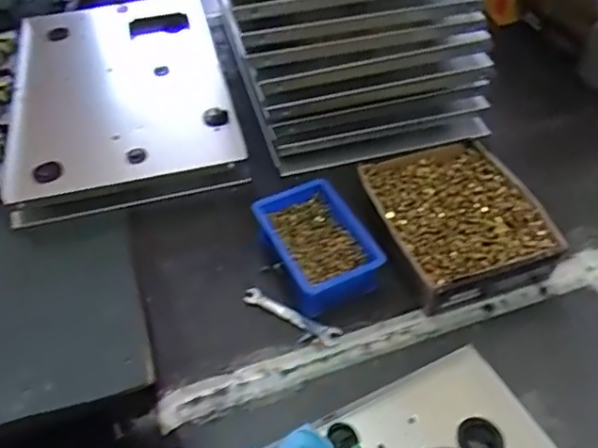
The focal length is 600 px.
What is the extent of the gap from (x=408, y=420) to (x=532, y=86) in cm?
68.8

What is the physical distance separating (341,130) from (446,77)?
15.9 cm

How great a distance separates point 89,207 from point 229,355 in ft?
0.92

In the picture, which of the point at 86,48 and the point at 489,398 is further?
the point at 86,48

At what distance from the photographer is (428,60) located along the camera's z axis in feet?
2.61

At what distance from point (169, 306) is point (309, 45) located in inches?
14.15

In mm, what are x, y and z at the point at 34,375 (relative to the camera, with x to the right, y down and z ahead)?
(-273, 156, 621)

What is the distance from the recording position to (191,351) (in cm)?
64.0

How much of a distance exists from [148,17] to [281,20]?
1.563 feet

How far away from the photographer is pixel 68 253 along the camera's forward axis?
75.6 centimetres

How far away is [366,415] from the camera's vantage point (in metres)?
0.57

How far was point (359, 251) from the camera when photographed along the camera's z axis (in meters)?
0.68

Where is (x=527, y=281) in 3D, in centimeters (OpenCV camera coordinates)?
(26.6, 6.7, 69.9)

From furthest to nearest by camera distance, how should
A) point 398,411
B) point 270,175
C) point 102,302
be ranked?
1. point 270,175
2. point 102,302
3. point 398,411

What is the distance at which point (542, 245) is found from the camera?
68.5 cm

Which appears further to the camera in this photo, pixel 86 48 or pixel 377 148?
pixel 86 48

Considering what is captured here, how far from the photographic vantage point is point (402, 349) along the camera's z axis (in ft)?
2.09

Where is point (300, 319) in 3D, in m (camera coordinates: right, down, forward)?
(0.002, 0.105, 0.662)

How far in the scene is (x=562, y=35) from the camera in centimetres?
102.7

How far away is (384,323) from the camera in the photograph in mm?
664

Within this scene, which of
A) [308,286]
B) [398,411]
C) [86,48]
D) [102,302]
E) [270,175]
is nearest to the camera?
[398,411]

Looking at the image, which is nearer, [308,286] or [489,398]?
[489,398]

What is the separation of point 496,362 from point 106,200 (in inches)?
19.79
